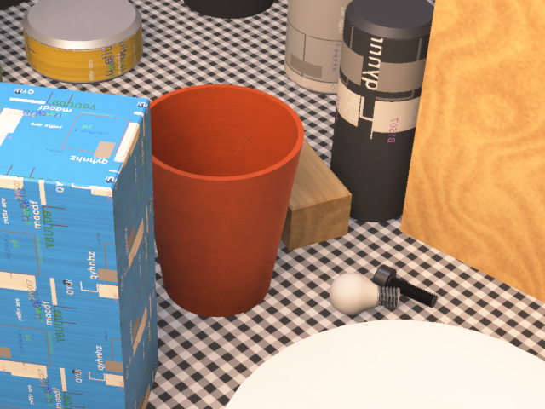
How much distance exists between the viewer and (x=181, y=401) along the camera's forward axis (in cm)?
53.6

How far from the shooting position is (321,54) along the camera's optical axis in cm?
74.3

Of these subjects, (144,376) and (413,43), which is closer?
(144,376)

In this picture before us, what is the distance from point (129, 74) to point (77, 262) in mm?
370

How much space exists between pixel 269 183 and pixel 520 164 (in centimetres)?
14.2

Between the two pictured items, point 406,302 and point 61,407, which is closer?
point 61,407

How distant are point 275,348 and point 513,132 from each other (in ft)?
0.556

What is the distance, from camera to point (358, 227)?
0.651 m

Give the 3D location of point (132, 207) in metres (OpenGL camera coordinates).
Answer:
(-0.058, -0.001, -0.442)

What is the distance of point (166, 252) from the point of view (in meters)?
0.564

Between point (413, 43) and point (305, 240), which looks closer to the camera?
point (413, 43)

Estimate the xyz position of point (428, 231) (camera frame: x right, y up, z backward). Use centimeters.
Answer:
(9.3, -1.6, -63.5)

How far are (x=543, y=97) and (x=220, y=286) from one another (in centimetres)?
19.3

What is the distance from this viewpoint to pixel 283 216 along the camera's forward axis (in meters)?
0.560

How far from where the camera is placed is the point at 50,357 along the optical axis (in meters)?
0.464

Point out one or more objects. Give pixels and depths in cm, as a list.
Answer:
- can (83, 39): 74.3 cm
- bulb (360, 294): 57.6 cm

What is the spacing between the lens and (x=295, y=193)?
24.41 inches

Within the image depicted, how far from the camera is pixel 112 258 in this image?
1.388 feet
